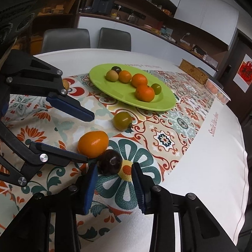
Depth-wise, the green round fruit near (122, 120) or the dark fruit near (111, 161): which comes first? The dark fruit
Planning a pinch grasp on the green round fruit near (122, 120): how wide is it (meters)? 0.029 meters
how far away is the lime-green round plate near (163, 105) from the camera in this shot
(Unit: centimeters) 22.3 centimeters
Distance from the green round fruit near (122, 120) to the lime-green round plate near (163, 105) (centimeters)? 11.2 centimeters
